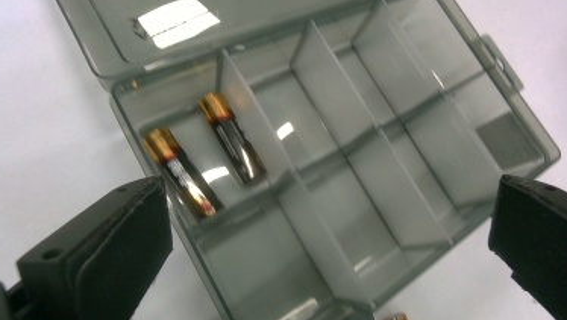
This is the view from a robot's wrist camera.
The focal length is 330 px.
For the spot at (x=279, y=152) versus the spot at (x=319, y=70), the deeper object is the spot at (x=319, y=70).
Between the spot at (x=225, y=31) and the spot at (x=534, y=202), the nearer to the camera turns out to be the spot at (x=534, y=202).
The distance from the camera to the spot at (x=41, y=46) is 16.9 cm.
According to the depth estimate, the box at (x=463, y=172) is 18.2 cm from the camera.
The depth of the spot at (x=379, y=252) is 17.9 cm.
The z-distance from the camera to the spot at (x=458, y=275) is 18.8 cm.
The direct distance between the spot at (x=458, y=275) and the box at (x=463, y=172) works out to 6.2 cm.
